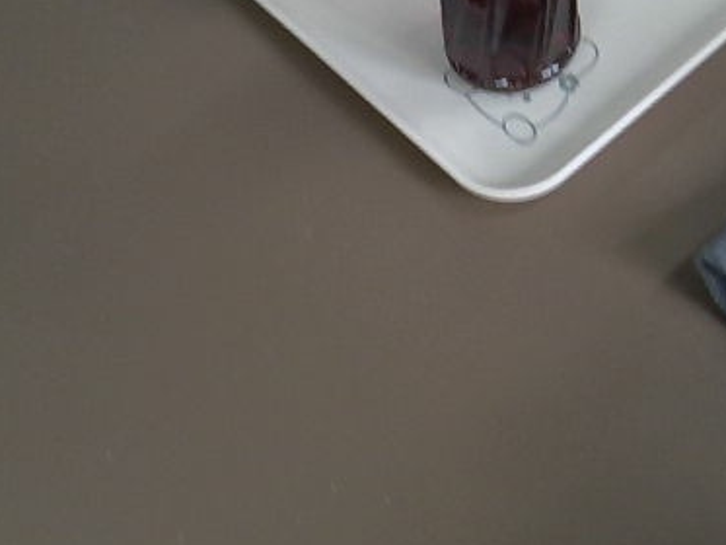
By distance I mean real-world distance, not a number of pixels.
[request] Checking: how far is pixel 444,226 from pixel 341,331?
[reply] 6.9 centimeters
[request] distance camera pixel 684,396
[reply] 36.0 centimeters
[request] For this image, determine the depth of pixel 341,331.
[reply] 41.0 centimeters
